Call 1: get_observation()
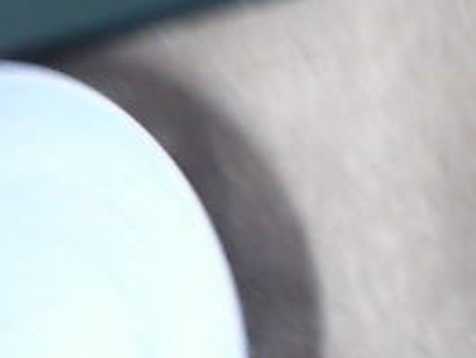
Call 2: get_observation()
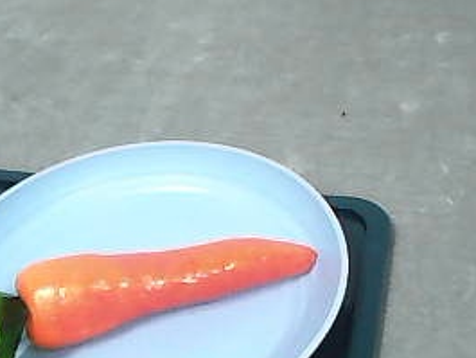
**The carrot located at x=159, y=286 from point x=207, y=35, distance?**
28.7 centimetres

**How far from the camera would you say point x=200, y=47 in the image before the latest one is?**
24.6 centimetres

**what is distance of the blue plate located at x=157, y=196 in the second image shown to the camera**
44.0 centimetres

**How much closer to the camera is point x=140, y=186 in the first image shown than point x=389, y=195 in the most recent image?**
22.7 centimetres

